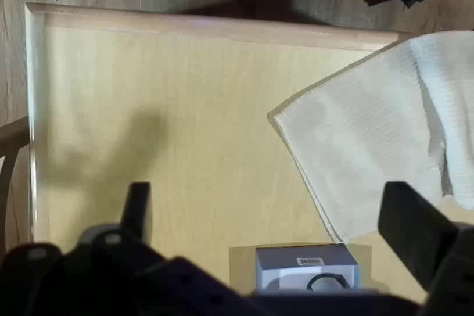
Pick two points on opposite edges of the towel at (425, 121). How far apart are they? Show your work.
Real size: about 20.2 cm
Opposite edges: (405, 42), (444, 195)
Apparent size = sqrt((444 - 405)^2 + (195 - 42)^2) = 158 px
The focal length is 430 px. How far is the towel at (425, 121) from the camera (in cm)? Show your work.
Distance = focal length * real size / apparent size = 430 * 20.2 / 158 = 55.0 cm
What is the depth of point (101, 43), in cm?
50.9
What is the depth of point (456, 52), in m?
0.504
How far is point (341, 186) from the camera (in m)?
0.556
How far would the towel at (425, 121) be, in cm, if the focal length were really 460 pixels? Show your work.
Distance = focal length * real size / apparent size = 460 * 20.2 / 158 = 58.8 cm
